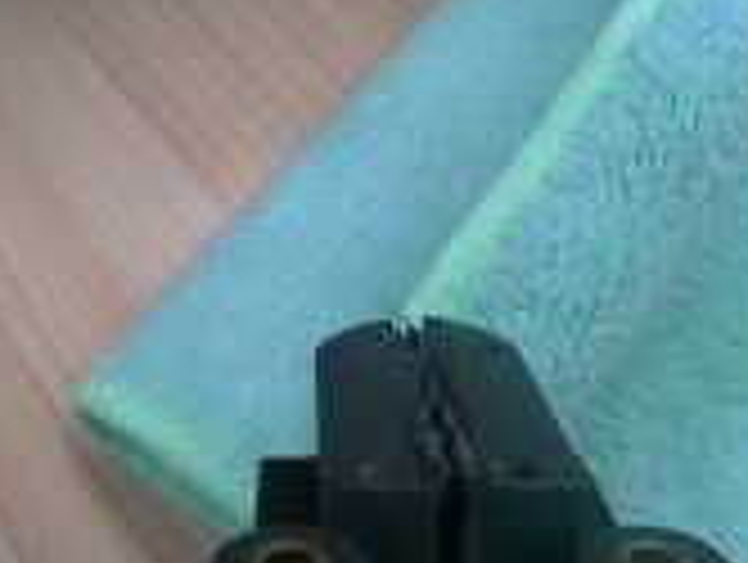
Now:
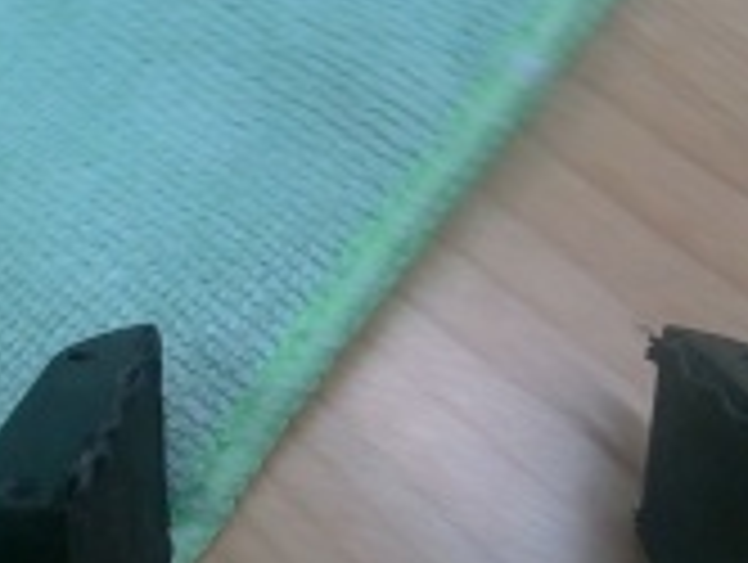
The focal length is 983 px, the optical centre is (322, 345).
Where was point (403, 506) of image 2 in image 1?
out of view
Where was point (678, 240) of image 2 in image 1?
out of view
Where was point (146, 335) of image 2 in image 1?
on the gripper
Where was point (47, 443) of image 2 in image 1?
on the gripper
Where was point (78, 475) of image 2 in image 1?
on the gripper
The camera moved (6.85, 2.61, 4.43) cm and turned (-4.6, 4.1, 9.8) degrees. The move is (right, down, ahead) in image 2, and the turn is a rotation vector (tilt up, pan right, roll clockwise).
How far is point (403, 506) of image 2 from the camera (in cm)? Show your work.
Match in image 1: out of view, so can't triangulate
Depth by eye ~ 11.0 cm
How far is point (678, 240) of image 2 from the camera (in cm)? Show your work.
Match in image 1: out of view, so can't triangulate
Depth by eye ~ 12.1 cm
